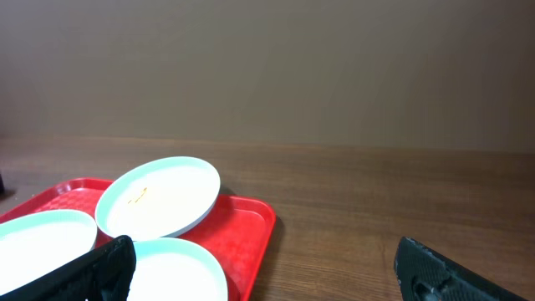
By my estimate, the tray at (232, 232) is 364 mm from the camera.
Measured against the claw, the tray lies left.
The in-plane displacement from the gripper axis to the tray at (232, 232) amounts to 45 mm left and 182 mm down.
